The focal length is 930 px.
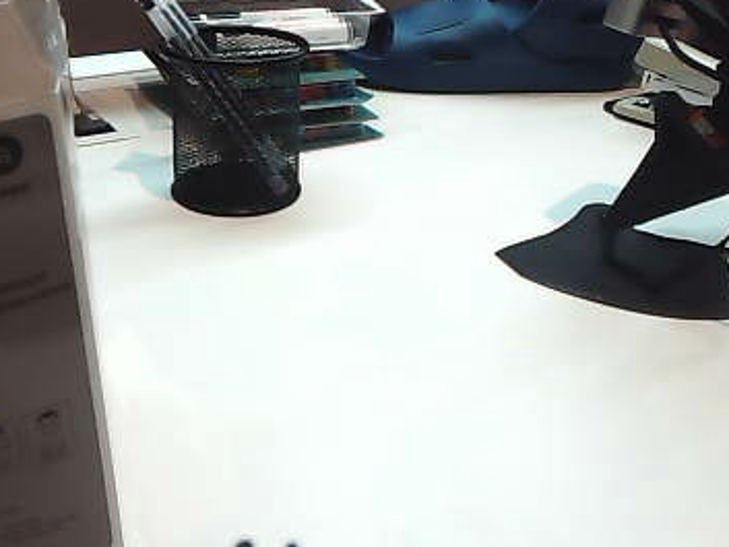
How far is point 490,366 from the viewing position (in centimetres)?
44.4

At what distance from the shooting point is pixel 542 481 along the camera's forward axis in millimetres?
376

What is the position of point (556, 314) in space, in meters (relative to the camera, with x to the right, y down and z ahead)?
(0.099, 0.021, 0.488)

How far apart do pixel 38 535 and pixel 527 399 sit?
0.703ft

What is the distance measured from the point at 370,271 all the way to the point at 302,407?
0.423ft

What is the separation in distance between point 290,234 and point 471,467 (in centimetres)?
21.8

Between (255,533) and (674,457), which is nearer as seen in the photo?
(255,533)

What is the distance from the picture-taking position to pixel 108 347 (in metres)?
0.44

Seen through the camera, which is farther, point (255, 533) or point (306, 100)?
point (306, 100)

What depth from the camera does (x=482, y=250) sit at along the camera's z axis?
54.9 cm

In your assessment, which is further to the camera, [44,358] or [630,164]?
[630,164]

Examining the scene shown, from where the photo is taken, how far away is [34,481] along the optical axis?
28.9 cm

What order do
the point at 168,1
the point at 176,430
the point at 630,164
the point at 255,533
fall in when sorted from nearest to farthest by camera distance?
the point at 255,533, the point at 176,430, the point at 168,1, the point at 630,164

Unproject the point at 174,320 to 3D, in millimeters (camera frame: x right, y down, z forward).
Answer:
(-94, 23, 464)

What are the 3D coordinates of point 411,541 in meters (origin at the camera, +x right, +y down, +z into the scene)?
(0.017, 0.096, 0.344)

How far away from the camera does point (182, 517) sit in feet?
1.15

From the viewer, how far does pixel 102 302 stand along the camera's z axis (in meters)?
0.48

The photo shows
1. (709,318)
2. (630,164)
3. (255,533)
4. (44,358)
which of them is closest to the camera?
(44,358)

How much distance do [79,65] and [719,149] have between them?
0.57 m

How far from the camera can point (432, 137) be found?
712mm

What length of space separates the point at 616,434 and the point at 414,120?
396mm

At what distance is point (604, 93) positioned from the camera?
0.83m

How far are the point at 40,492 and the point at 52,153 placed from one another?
0.11 metres
